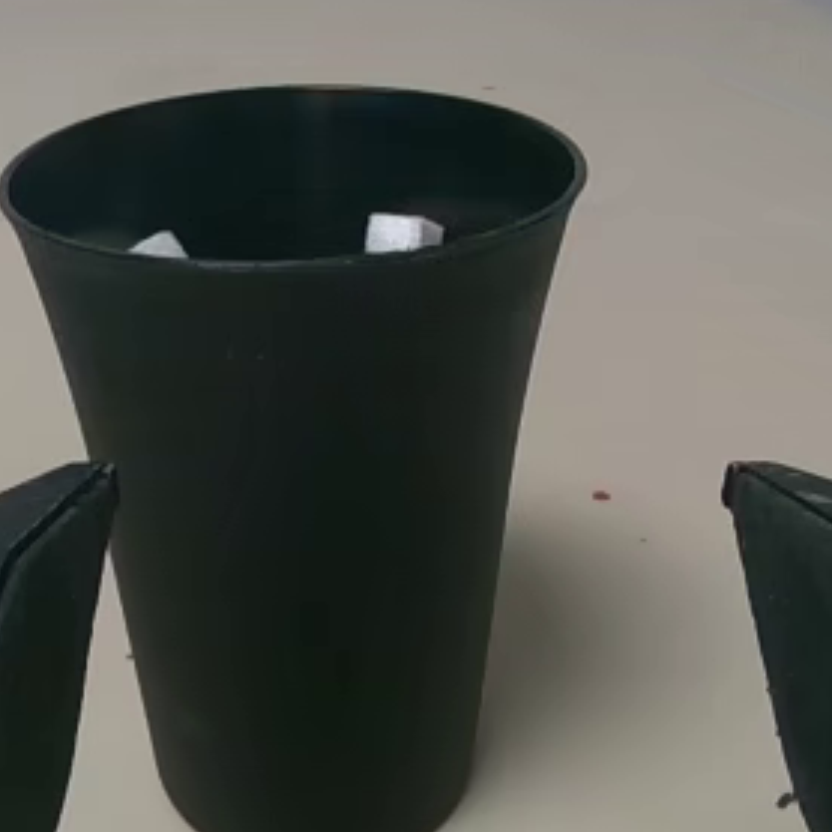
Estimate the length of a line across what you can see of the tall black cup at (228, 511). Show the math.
Physical span ≈ 13.3 cm
Opposite edges: (174, 797), (309, 89)
Span in pixels = sqrt((309 - 174)^2 + (797 - 89)^2) = 721 px
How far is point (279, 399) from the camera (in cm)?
15.8
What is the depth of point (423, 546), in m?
0.182
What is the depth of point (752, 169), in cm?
56.1
